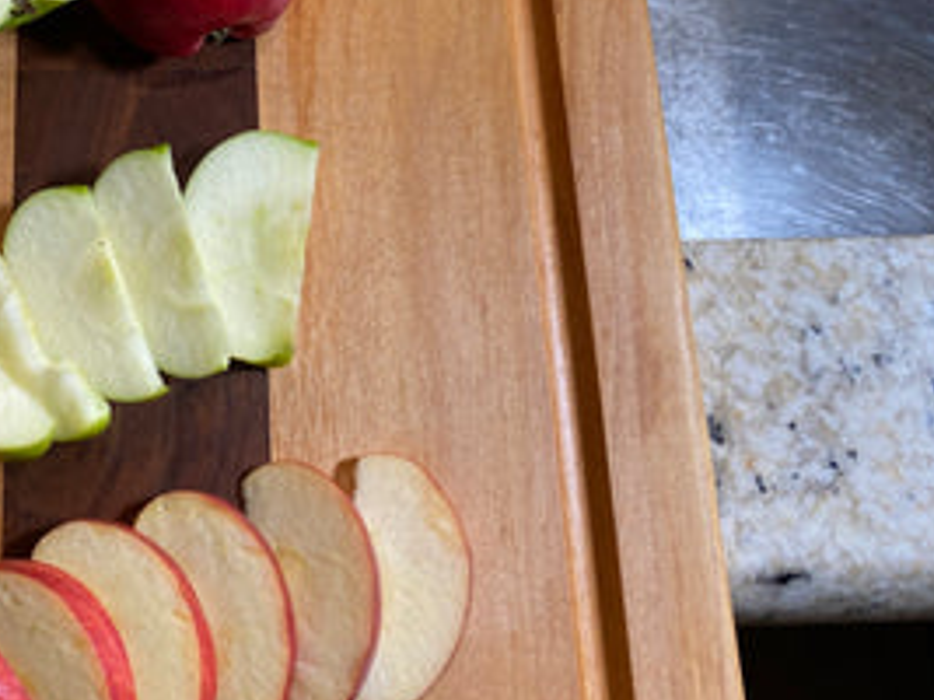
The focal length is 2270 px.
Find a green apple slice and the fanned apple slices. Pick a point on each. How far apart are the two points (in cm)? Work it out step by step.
Green apple slice: pixel (162, 264), depth ~ 67.8 cm
Fanned apple slices: pixel (190, 635), depth ~ 62.9 cm
Offset across the image ~ 9.9 cm
Depth offset = 67.8 - 62.9 = 4.9 cm
Straight-line distance = sqrt(offset across the image**2 + depth offset**2) = sqrt(9.9**2 + 4.9**2) = 11.0 cm
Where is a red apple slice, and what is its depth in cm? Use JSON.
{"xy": [232, 614], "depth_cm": 63.7}
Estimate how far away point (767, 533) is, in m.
0.66
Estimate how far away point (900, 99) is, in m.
0.97
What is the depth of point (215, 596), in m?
0.64
